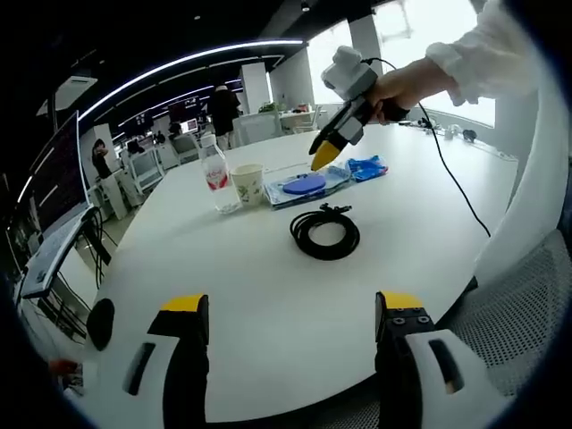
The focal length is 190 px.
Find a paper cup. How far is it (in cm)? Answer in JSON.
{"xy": [247, 176], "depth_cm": 37.2}
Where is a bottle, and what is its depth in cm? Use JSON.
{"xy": [215, 169], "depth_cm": 35.4}
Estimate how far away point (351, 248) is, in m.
0.268
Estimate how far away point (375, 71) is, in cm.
211.9
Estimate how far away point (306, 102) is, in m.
4.522
